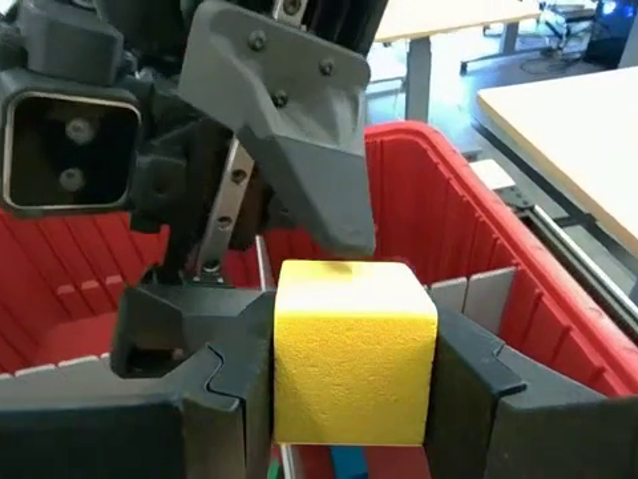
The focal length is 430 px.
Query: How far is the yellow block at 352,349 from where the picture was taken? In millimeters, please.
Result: About 80 mm.
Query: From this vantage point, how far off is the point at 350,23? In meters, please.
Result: About 0.157 m.
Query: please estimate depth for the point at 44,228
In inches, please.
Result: About 19.1 in.
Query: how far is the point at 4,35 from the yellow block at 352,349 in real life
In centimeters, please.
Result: About 15.1 cm.
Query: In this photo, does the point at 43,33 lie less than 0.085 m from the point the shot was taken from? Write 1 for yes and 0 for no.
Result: 0
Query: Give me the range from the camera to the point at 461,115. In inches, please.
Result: About 110.1 in.
